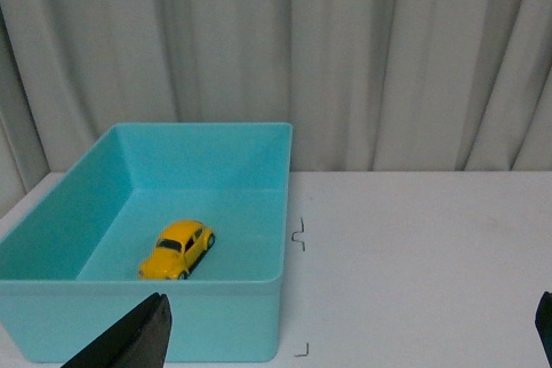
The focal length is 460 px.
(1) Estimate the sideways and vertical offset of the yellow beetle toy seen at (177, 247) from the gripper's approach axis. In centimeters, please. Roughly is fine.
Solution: 14 centimetres left; 20 centimetres down.
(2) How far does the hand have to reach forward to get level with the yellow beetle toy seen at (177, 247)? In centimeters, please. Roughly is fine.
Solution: Around 30 centimetres.
